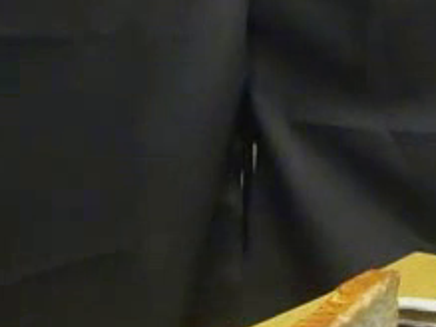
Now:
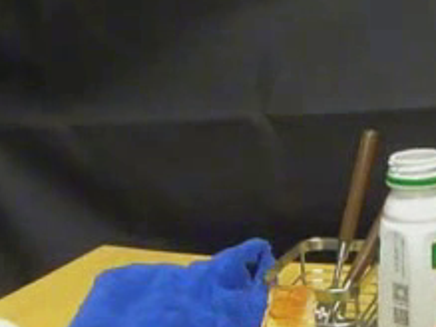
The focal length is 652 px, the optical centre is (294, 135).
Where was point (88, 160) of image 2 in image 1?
[408, 168]
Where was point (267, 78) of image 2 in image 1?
out of view
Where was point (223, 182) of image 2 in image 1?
out of view
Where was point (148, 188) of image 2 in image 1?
out of view
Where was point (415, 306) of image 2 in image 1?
out of view
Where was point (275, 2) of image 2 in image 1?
out of view
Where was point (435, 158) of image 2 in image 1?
out of view
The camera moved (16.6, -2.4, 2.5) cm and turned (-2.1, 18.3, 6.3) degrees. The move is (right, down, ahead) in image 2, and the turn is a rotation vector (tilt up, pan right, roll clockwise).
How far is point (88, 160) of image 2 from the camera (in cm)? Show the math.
Match in image 1: (408, 168)
Lens distortion: too large to triangulate
Depth by eye ≈ 90.5 cm
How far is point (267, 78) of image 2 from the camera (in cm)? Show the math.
Match in image 1: out of view, so can't triangulate
Depth by eye ≈ 79.2 cm
